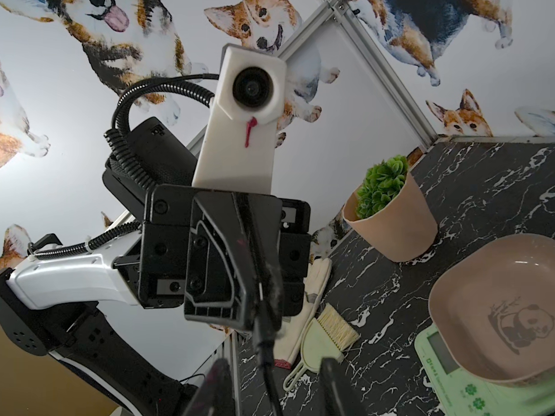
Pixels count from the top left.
1. What lateral offset do the fingertips have to make up to be aligned with the electronic scale located at x=513, y=399?
a: 8.6 inches to the left b: 8.6 inches to the right
b
2. How much left-right adjustment before the fingers are lined up with the panda located at x=522, y=308?
a: 10.3 inches to the left b: 10.3 inches to the right
b
3. How far in front of the tool tip does the panda located at x=522, y=308 sit along the gripper's axis, ignoring sideways offset?
a: 30.5 inches b: 3.4 inches c: 7.1 inches d: 14.7 inches
c
4. How far past the fingertips, in the pointing direction, is the electronic scale located at x=513, y=399?
a: 2.9 inches b: 4.5 inches
b
